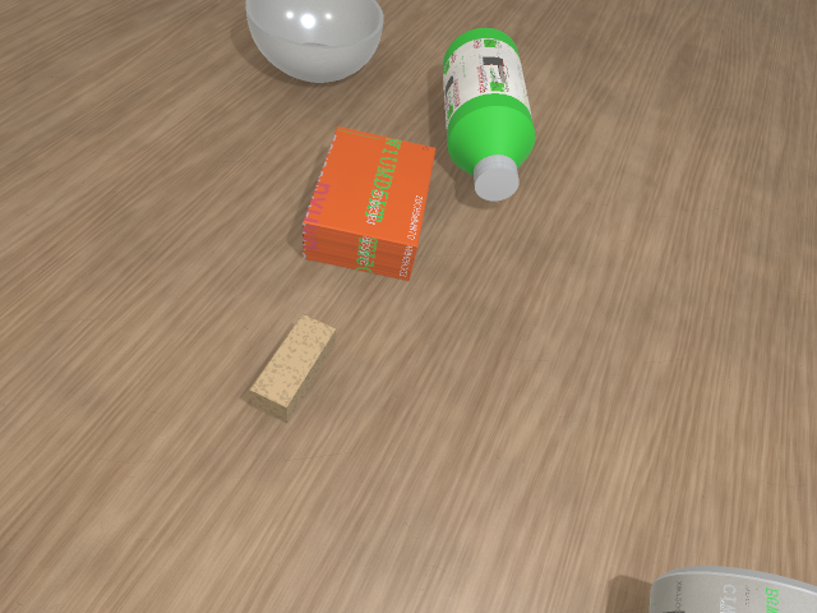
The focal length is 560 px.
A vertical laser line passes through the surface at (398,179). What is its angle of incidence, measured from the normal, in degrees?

about 0 deg

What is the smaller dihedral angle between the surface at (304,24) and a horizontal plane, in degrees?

about 47 deg

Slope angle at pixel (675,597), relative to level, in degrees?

about 78 deg

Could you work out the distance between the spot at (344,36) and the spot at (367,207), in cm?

about 23 cm

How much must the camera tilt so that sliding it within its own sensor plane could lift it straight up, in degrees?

about 54 deg

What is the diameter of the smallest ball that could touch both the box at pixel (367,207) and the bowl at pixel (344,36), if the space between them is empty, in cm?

about 7 cm

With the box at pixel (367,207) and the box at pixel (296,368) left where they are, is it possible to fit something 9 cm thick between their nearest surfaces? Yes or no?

no

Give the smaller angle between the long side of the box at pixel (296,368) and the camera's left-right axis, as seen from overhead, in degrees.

about 67 deg

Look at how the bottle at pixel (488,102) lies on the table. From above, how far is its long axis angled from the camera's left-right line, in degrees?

about 90 deg

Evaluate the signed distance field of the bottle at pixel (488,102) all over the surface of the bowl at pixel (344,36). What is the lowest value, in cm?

about 5 cm

